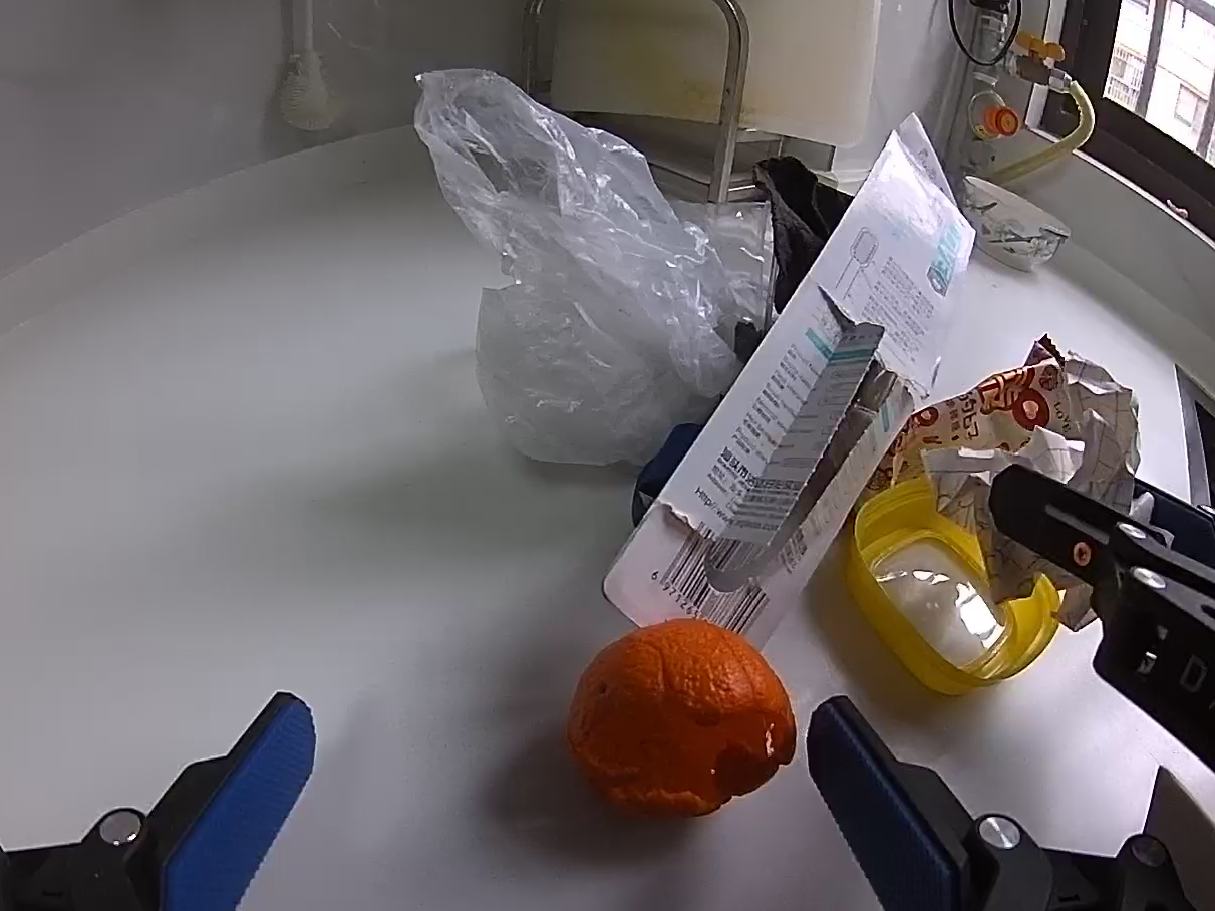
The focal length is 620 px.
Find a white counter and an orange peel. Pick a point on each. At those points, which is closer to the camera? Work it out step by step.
White counter: pixel (162, 558), depth ≈ 16.4 cm
Orange peel: pixel (677, 720), depth ≈ 10.6 cm
Comparison: 10.6 < 16.4
Closer to the camera: orange peel
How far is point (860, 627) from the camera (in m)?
0.162
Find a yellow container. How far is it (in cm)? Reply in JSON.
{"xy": [943, 603], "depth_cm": 17.0}
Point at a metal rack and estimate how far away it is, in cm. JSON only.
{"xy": [732, 80], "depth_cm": 30.4}
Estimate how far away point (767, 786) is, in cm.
13.2
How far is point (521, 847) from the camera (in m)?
0.120
